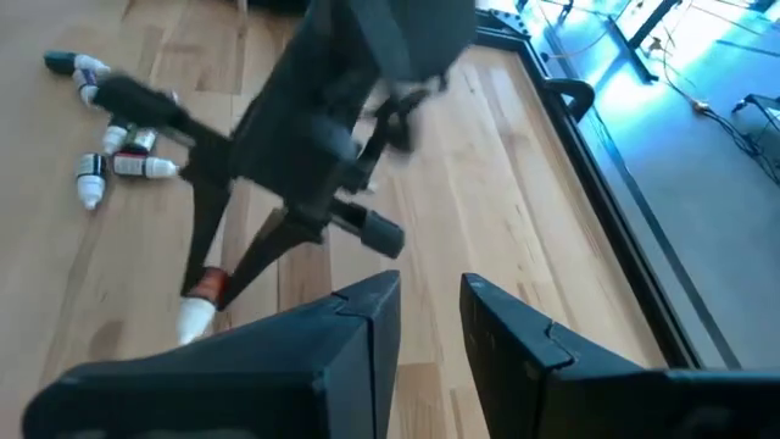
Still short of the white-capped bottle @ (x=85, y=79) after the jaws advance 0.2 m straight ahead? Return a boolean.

true

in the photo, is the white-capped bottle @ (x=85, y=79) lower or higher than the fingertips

higher

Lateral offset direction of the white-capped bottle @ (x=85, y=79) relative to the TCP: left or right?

left

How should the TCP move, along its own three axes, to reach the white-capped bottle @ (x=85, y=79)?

left 0.293 m, up 0.049 m and forward 0.280 m

